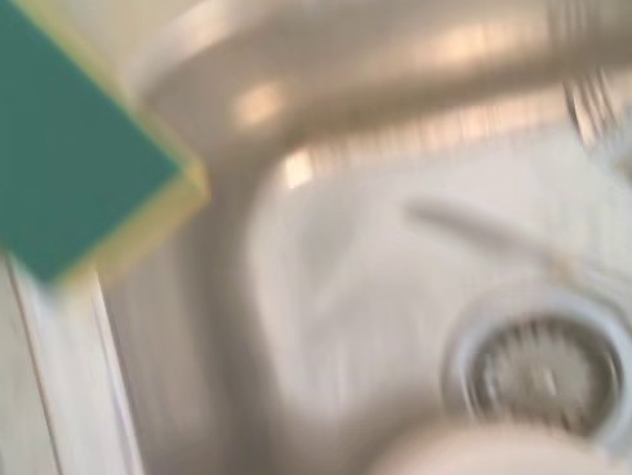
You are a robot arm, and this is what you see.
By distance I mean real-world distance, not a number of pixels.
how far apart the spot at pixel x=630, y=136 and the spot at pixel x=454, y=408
Approximately 18 centimetres.

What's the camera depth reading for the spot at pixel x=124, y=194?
It's about 25 centimetres away.

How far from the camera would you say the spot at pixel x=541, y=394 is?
I'd say 45 centimetres.

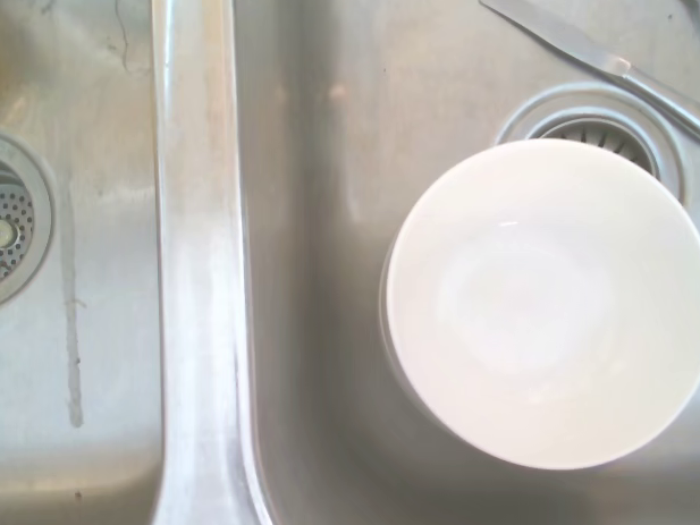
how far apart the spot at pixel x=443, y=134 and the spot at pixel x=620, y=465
Approximately 23 centimetres.

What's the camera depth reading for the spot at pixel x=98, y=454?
It's about 41 centimetres away.

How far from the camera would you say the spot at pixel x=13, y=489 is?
I'd say 40 centimetres.

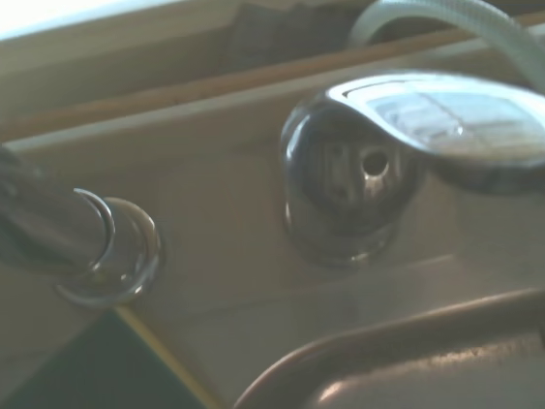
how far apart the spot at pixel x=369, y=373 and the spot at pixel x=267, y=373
Approximately 20 centimetres.

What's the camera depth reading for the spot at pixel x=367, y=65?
It's about 28 centimetres away.

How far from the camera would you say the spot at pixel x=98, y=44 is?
I'd say 40 centimetres.

